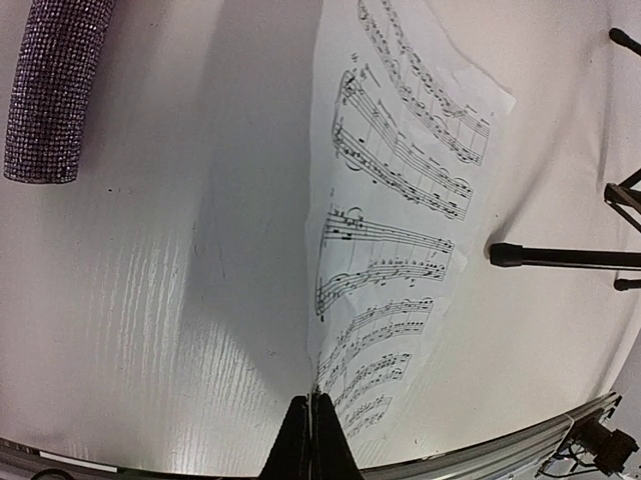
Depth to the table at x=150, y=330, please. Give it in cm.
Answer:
17.2cm.
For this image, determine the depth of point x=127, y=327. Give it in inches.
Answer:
6.6in.
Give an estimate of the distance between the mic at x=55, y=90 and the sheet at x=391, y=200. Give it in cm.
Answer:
18.2cm.
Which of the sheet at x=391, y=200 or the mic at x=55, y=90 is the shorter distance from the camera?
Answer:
The mic.
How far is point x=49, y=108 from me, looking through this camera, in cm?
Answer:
10.2cm.
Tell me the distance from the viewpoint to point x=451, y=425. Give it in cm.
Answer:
29.2cm.
